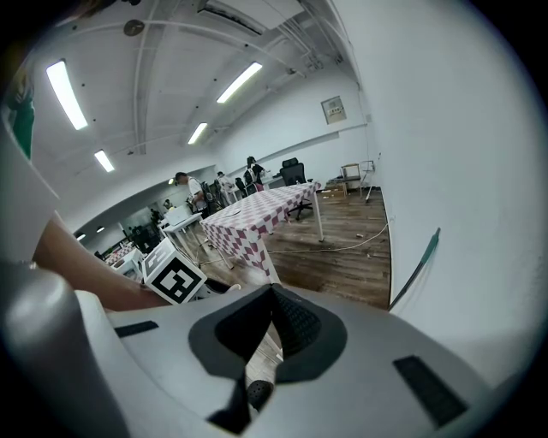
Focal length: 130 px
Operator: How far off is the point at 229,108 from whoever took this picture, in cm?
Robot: ~286.3 cm
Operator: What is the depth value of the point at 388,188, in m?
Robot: ~1.259 m
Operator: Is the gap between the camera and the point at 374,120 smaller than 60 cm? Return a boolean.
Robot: false
